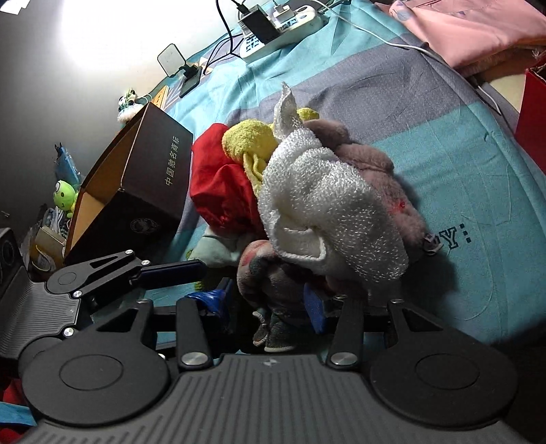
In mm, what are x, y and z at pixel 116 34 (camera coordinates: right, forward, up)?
(-457, 481, 550)

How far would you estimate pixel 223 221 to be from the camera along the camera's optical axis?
209 millimetres

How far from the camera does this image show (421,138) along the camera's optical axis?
195mm

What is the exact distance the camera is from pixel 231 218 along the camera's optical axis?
20.8 centimetres

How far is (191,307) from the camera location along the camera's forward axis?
85mm

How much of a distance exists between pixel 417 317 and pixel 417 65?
278 millimetres

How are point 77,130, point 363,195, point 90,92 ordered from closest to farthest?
point 363,195 → point 90,92 → point 77,130

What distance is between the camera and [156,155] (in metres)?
0.338

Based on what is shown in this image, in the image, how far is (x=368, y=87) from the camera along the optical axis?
0.801ft

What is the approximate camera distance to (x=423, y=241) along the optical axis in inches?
5.75

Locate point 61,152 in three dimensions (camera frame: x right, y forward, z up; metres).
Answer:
(-0.862, 0.741, 0.287)

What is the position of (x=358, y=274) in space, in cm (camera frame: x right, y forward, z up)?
(4.7, 13.3, -2.8)

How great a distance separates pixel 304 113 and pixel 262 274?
0.174 metres

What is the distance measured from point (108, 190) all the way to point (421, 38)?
2.424 ft

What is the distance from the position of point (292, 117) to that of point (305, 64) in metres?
0.226

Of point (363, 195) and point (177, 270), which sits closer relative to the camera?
point (363, 195)

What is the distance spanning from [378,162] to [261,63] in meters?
0.322

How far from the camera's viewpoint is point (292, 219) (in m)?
0.143

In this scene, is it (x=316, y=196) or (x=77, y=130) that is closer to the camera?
(x=316, y=196)

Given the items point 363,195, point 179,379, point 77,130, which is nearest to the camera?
point 179,379

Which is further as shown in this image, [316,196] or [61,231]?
[61,231]

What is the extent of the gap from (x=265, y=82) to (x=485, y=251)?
0.375 m

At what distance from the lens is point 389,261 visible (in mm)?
125
